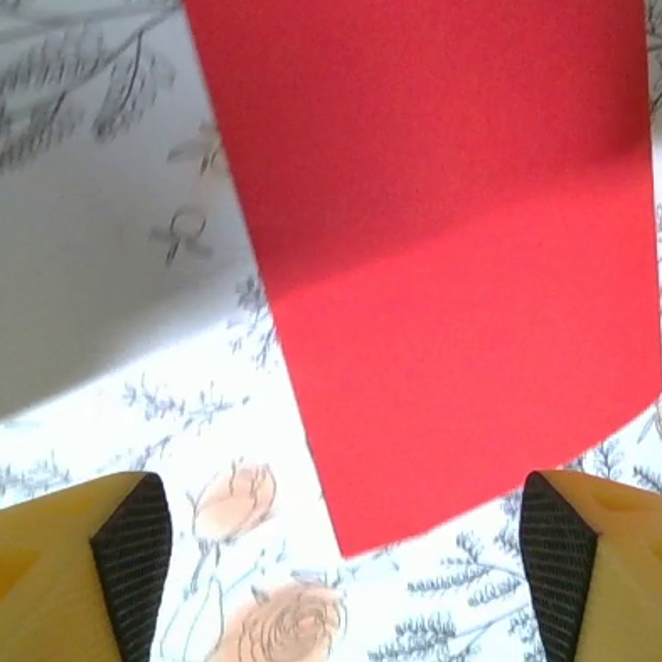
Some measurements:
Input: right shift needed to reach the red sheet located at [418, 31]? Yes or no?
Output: yes
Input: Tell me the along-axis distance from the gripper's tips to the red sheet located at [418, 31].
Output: 2.5 inches.
